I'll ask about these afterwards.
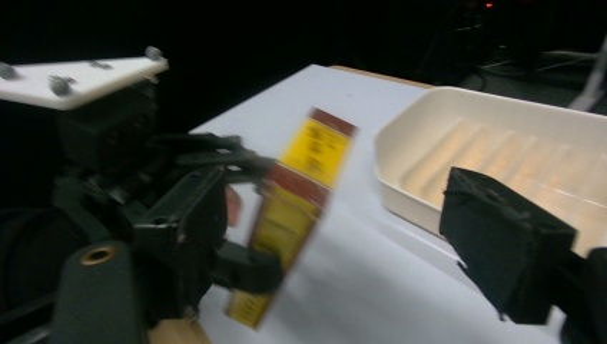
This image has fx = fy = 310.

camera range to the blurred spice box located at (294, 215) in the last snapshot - 4.3 inches.
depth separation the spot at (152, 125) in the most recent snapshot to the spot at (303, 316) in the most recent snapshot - 4.2 inches.
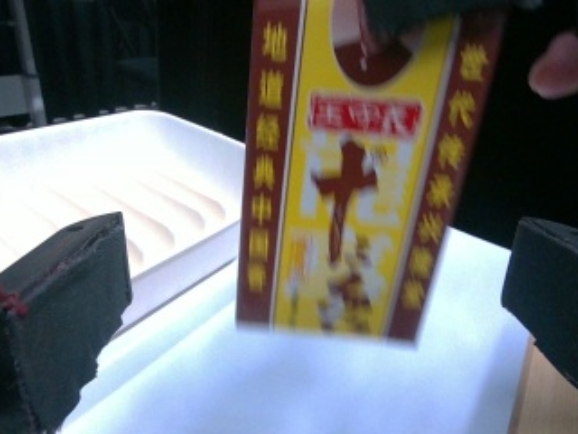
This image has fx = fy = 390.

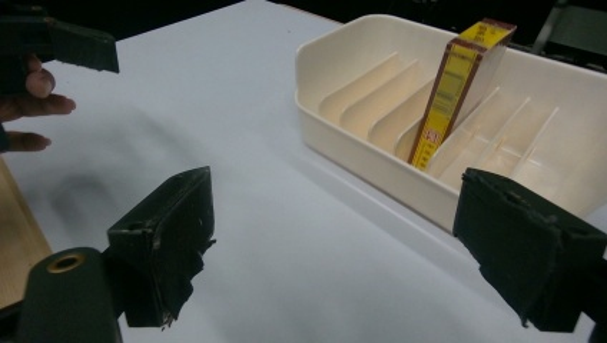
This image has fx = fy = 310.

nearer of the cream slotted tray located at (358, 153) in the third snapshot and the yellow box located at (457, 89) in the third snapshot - The yellow box.
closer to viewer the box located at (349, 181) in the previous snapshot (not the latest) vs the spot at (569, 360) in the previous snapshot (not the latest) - The spot at (569, 360) in the previous snapshot (not the latest).
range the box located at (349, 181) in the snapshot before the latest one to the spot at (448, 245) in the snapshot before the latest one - 13.3 inches.
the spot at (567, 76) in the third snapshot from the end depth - 64.7 inches.
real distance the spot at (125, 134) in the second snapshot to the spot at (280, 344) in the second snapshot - 9.0 inches.
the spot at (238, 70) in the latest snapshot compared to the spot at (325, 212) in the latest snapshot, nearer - The spot at (325, 212) in the latest snapshot.
